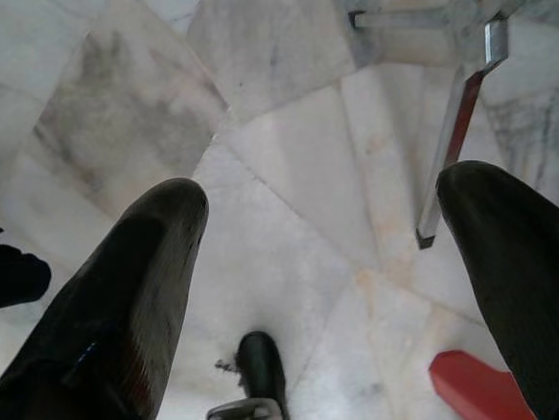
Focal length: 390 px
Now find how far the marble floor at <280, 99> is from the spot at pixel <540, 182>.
About 46.8 centimeters
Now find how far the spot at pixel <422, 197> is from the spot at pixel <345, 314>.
About 23.7 centimeters
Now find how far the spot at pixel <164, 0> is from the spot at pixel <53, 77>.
About 24.9 centimeters
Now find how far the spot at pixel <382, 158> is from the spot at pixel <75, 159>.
About 54.4 centimeters
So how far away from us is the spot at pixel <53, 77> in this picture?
About 69.5 centimeters
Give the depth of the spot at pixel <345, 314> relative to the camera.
About 65.1 centimeters
